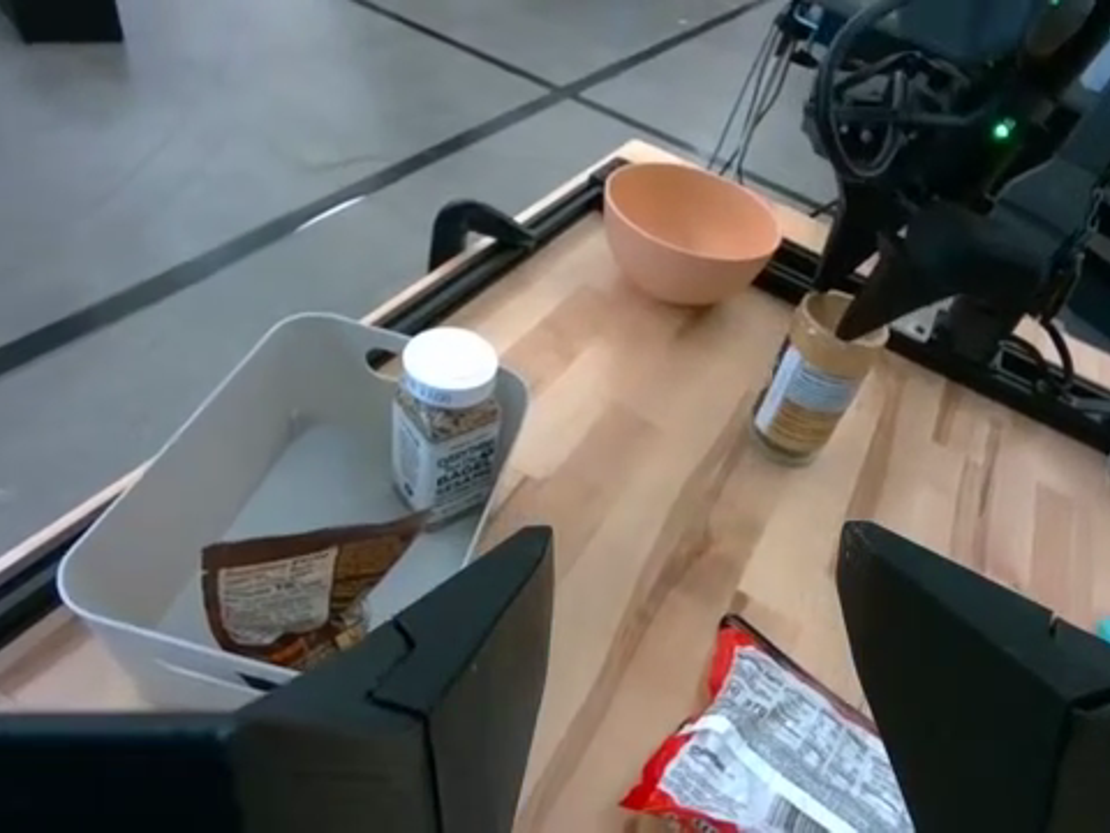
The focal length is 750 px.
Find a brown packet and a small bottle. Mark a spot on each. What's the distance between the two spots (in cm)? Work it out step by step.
Brown packet: pixel (283, 593), depth ~ 27.9 cm
Small bottle: pixel (452, 417), depth ~ 36.0 cm
Difference in the image plane ~ 8.0 cm
Depth difference = 36.0 - 27.9 = 8.1 cm
Total distance = sqrt(difference in the image plane**2 + depth difference**2) = sqrt(8.0**2 + 8.1**2) = 11.4 cm
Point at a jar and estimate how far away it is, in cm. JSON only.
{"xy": [808, 401], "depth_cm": 48.7}
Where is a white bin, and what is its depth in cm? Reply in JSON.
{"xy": [188, 521], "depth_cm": 34.8}
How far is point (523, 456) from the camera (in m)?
0.476
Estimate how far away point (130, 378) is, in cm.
154.7
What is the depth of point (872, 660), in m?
0.093
